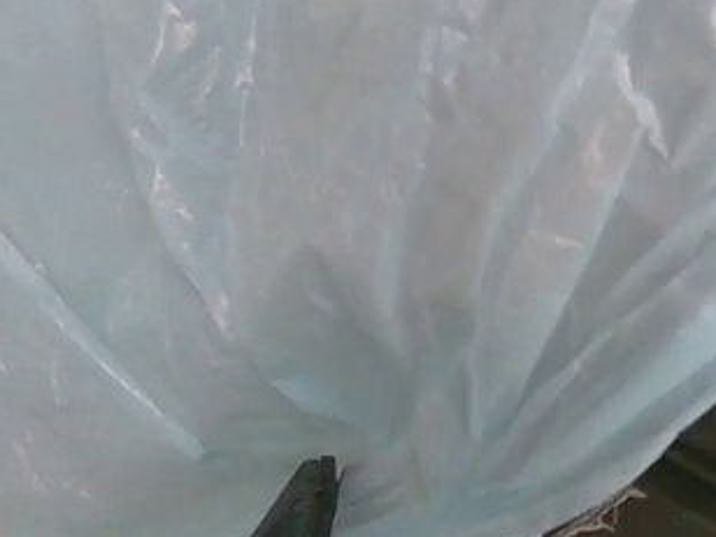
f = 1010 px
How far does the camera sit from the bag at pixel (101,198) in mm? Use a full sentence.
The bag at pixel (101,198) is at a depth of 240 mm.
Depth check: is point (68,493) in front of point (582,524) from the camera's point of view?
yes
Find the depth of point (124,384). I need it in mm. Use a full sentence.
Point (124,384) is at a depth of 239 mm.
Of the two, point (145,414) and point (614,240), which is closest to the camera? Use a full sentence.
Between point (145,414) and point (614,240), the one that comes first in depth is point (614,240).
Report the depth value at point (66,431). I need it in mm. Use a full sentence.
Looking through the camera, point (66,431) is about 241 mm away.
